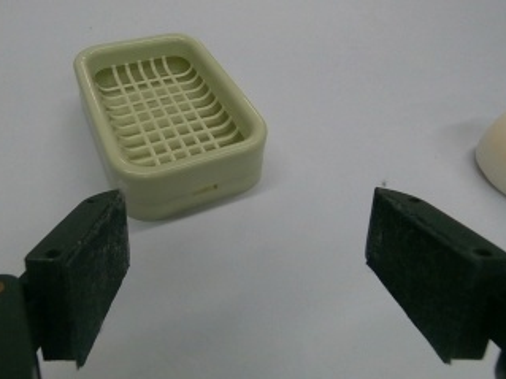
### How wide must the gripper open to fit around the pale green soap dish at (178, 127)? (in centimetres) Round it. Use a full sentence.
The pale green soap dish at (178, 127) is approximately 8 centimetres in width.

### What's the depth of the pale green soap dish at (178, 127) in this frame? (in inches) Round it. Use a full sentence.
The depth of the pale green soap dish at (178, 127) is 8 inches.

